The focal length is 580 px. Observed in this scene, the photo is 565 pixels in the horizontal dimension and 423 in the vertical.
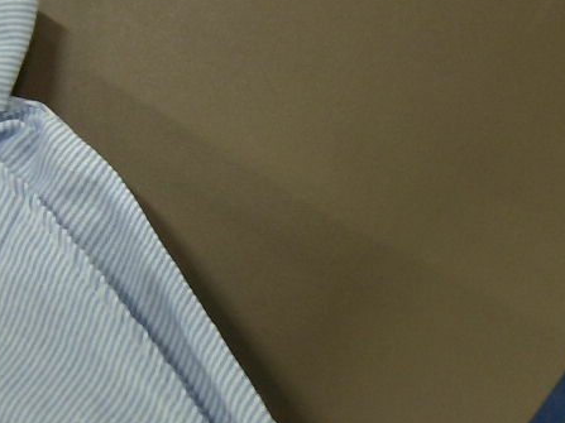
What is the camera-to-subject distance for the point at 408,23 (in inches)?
8.37

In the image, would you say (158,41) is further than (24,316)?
Yes

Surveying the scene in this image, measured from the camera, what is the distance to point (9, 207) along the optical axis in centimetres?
20.2

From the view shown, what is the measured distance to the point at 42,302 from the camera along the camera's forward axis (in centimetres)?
19.5

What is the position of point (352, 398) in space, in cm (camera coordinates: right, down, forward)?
(2.4, 6.5, 20.1)

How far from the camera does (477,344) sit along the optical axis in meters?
0.199

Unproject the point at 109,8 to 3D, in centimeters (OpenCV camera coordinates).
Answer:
(-6.6, -7.7, 22.5)

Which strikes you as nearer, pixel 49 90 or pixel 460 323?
pixel 460 323

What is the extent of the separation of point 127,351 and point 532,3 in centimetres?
18.2

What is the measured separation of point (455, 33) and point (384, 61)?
2.6 centimetres

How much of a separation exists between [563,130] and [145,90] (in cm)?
14.9

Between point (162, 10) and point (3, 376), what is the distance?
14.4cm

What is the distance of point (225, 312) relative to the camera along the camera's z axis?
0.209 metres

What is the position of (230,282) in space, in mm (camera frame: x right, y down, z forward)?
(-19, 26, 210)

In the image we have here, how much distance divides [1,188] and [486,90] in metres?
0.173

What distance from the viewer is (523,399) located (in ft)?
0.642

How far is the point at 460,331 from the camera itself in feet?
0.656

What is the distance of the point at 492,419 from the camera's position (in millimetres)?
196

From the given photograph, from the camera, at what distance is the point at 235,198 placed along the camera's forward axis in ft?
0.698
